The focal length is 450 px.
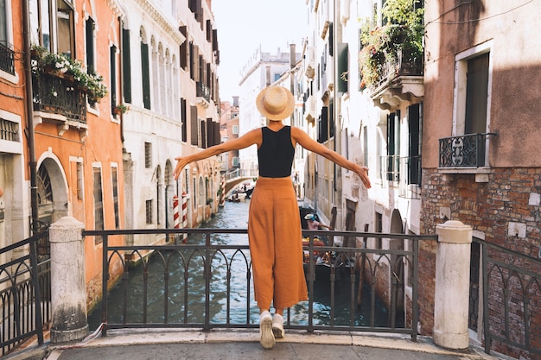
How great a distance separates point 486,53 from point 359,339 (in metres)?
4.78

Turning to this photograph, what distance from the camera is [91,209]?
29.2ft

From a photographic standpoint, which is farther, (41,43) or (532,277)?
(41,43)

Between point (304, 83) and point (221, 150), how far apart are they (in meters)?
26.4

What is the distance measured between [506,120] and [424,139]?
6.69ft

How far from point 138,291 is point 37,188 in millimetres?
4846

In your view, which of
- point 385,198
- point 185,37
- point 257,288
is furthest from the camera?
point 185,37

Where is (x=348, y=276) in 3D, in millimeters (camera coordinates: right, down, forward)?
(2216, 2742, 12789)

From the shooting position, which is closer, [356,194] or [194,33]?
[356,194]

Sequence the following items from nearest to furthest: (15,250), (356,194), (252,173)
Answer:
(15,250)
(356,194)
(252,173)

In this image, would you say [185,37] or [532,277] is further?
[185,37]

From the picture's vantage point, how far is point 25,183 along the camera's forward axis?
619 centimetres

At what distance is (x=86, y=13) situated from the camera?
8.85 meters

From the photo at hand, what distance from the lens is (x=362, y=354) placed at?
3.16 m

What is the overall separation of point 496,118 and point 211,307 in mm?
7287

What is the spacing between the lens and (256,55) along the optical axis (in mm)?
61938

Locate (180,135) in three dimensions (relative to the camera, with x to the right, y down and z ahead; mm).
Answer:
(-3419, -1669, 17094)

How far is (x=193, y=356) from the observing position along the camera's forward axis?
3.07m

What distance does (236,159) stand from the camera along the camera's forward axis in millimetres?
58406

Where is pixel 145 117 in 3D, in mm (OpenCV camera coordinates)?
(-3579, -1783, 12938)

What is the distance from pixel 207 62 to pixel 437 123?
748 inches

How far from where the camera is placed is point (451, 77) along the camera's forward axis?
6.92 meters

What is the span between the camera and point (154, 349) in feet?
10.5
